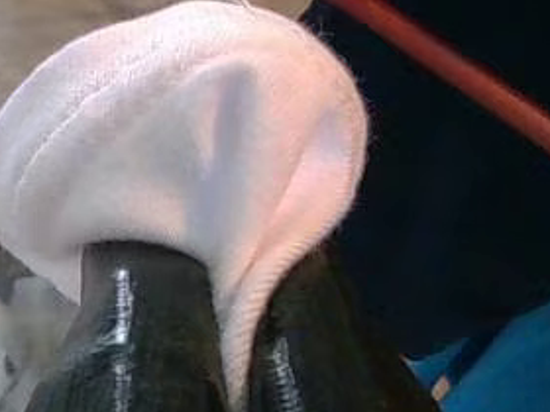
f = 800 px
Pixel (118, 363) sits 6.2 centimetres from the camera.
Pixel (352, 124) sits 8.1 centimetres from the camera.
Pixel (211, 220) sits 7.4 centimetres from the camera.
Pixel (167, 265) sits 7.3 centimetres from the camera.
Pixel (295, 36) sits 7.7 centimetres from the camera.
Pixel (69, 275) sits 8.6 centimetres from the camera.
